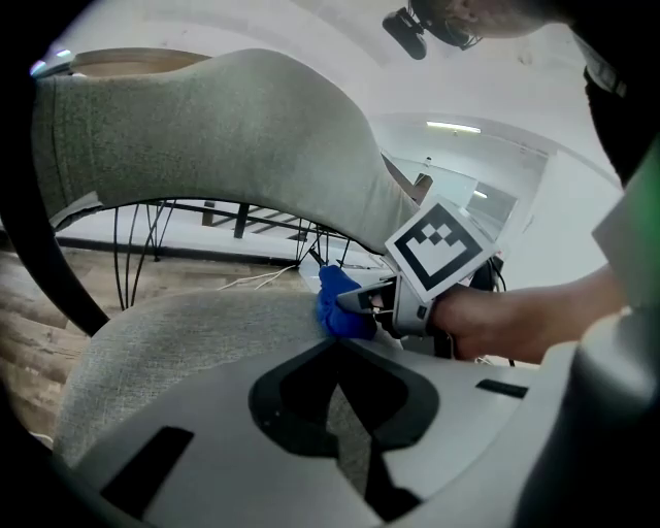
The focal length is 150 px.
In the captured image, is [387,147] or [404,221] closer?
[404,221]

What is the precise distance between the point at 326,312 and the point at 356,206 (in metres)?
0.193

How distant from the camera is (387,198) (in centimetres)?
26.5

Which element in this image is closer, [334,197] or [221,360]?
[221,360]

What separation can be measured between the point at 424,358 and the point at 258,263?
100.9cm

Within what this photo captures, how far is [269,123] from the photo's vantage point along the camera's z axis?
0.545 feet

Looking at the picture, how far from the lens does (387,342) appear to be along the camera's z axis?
0.208 m

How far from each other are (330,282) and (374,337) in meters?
0.105

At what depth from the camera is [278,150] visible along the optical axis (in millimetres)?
196

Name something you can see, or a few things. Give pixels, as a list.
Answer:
- seat (176, 341)

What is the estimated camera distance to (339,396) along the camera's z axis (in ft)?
0.404

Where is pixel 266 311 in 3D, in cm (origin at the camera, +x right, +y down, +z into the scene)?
(-8.2, 5.9, 17.5)

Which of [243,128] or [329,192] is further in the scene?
[329,192]

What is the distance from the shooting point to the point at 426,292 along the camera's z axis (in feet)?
0.351

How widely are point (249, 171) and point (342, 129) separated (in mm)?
173

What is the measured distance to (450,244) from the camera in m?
0.098

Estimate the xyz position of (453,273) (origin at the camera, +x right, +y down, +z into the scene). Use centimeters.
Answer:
(8.4, 0.7, 9.5)

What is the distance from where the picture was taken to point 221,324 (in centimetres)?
13.2
